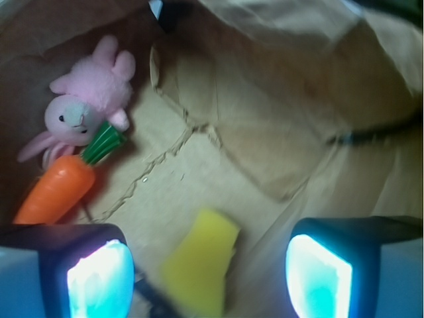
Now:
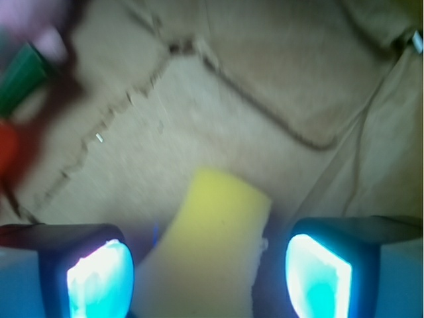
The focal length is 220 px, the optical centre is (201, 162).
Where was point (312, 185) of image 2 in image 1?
[271, 221]
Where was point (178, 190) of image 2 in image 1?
[190, 216]
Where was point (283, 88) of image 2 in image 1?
[259, 160]
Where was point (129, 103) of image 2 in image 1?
[164, 159]
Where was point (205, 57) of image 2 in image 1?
[212, 137]
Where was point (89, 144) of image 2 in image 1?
[138, 182]
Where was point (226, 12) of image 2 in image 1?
[229, 107]
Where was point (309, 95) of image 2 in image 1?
[274, 166]
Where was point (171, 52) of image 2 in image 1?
[193, 131]
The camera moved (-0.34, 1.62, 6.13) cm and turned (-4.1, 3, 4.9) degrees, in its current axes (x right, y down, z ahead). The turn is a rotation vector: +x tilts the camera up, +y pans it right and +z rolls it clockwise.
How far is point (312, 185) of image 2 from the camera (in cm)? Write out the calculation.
Same point in image 1: (271, 221)
Lens distortion: small
Without the rotation = (271, 221) rotated by (4.1, -3, -4.9) degrees = (262, 198)
Disparity in x = 262 - 312 = -50 px
Pixels from centre = 262 - 201 = 61 px
Depth = (focal length * move right - pixels from centre * move ahead) / disparity = (220 * (-0.34) - 61 * 6.13) / (-50) = (-74.8 - 373.93) / (-50) = -448.73 / (-50) = 9.0 cm
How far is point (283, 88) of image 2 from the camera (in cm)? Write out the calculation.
Same point in image 1: (259, 160)
Lens distortion: small
Without the rotation = (259, 160) rotated by (4.1, -3, -4.9) degrees = (246, 140)
Disparity in y = 140 - 88 = 52 px
Pixels from centre = 140 - 162 = -22 px
Depth = (focal length * move down - pixels from centre * move ahead) / disparity = (220 * 1.62 - (-22) * 6.13) / 52 = (356.4 - (-134.86)) / 52 = 491.26 / 52 = 9.4 cm
